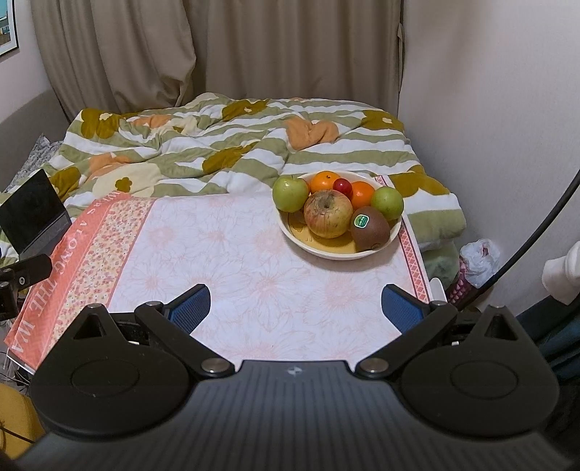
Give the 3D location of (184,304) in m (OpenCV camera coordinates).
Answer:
(-0.045, 0.034, 0.102)

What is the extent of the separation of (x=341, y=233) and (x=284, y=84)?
4.235 feet

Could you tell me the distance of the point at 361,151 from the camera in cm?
92.7

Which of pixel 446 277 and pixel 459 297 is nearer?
pixel 446 277

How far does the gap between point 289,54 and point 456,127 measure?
36.79 inches

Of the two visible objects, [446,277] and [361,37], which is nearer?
[446,277]

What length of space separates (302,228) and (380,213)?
0.127 m

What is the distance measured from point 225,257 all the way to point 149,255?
0.135m

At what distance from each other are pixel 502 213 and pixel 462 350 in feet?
2.720

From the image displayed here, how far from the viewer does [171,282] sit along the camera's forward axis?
366 mm

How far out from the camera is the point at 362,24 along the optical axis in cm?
111.8

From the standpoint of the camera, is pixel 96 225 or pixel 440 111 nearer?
pixel 96 225

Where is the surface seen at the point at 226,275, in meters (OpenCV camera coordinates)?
(-0.096, 0.075, 0.374)

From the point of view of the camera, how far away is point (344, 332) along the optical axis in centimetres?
31.2

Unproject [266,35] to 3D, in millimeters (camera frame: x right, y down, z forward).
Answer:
(-141, -988, 1176)

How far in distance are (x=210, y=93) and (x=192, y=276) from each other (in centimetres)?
129.4

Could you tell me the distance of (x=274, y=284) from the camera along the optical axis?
36.5 centimetres

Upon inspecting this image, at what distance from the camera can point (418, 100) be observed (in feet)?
3.582

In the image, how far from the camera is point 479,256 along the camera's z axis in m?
0.694

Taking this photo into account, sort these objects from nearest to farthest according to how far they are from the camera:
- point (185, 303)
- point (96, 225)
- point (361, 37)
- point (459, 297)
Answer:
point (185, 303), point (96, 225), point (459, 297), point (361, 37)

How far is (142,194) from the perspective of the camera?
2.646 feet

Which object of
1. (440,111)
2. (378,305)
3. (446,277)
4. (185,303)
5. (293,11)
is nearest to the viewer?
(185,303)

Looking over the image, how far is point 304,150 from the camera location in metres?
0.966
